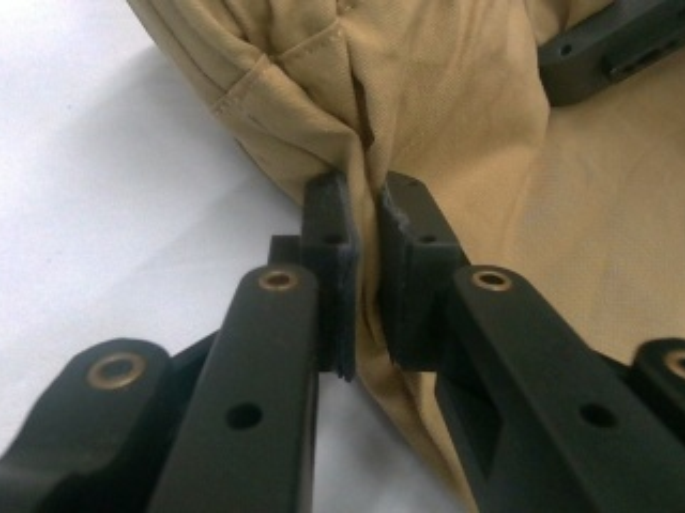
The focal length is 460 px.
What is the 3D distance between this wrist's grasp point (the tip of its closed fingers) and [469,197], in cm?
3.6

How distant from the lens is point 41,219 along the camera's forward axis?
99mm

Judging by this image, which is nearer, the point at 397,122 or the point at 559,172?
the point at 397,122

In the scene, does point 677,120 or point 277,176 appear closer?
point 277,176

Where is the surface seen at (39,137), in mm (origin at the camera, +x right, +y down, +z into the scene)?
(-71, -28, 106)

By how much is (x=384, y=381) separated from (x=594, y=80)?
0.371ft

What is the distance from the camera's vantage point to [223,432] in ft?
0.16

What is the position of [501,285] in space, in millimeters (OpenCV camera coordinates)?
(25, 4, 72)

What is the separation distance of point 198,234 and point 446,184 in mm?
63

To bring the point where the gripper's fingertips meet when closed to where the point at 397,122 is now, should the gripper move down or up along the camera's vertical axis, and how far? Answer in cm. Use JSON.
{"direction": "up", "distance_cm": 3.6}

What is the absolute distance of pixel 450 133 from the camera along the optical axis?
0.383 ft

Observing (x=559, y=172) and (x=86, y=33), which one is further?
(x=559, y=172)

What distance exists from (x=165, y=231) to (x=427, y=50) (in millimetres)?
71

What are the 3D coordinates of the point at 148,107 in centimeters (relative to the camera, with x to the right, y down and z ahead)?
(-5.0, -3.8, 11.7)

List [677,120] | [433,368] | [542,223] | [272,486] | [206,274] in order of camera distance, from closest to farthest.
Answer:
[272,486], [433,368], [206,274], [542,223], [677,120]

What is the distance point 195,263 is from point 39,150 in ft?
0.15

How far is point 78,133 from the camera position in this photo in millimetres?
109

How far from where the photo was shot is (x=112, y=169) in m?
0.11

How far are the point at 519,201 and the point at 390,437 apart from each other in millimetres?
75

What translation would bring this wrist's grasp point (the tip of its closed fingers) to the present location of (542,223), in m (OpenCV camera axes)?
(0.049, -0.016, 0.018)

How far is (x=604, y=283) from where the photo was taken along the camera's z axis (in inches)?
4.99

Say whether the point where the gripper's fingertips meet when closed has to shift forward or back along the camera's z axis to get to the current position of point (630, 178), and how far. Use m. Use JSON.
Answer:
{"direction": "forward", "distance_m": 0.038}

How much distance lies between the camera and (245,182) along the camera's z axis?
116mm

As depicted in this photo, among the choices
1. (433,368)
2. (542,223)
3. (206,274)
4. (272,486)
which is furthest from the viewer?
(542,223)

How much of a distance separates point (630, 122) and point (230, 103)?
144mm

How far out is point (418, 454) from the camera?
0.10m

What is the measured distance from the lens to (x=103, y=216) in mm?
103
